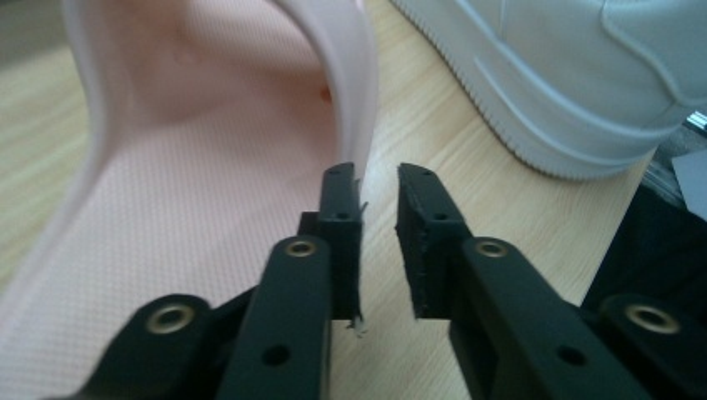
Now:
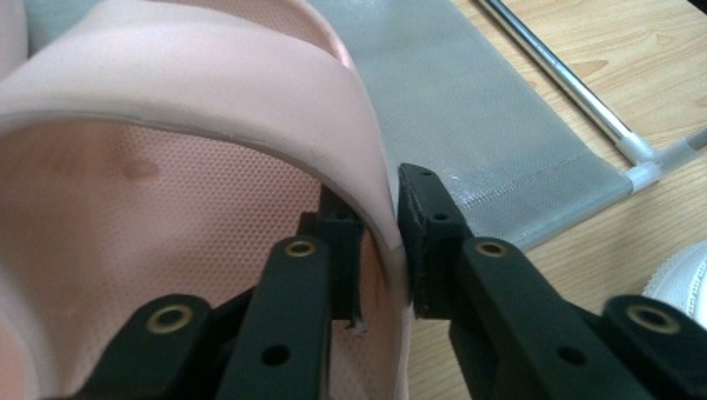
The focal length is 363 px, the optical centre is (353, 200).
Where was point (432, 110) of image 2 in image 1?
out of view
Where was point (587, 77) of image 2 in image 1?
out of view
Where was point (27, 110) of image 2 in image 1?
out of view
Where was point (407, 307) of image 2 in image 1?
on the gripper
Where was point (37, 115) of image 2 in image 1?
out of view
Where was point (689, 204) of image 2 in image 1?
out of view
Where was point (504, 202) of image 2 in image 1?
out of view
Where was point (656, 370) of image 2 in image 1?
on the gripper
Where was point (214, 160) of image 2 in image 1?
out of view
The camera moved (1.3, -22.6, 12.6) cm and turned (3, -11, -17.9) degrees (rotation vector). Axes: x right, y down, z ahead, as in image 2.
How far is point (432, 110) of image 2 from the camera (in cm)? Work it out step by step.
Match in image 1: out of view, so can't triangulate
Depth by eye ≈ 19.3 cm
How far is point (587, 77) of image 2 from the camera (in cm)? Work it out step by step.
Match in image 1: out of view, so can't triangulate
Depth by eye ≈ 23.6 cm
